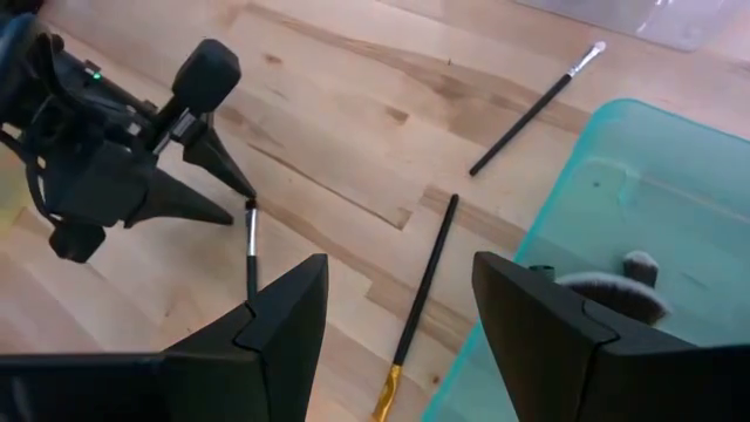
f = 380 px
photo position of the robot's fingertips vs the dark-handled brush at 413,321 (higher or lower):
higher
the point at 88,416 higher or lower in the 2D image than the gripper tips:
lower
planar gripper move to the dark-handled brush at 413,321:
1.8 cm to the right, then 11.6 cm down
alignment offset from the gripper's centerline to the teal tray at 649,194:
17.7 cm to the right, then 2.5 cm down
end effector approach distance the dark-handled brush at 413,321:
13.1 cm
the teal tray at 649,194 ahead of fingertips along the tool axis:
14.7 cm
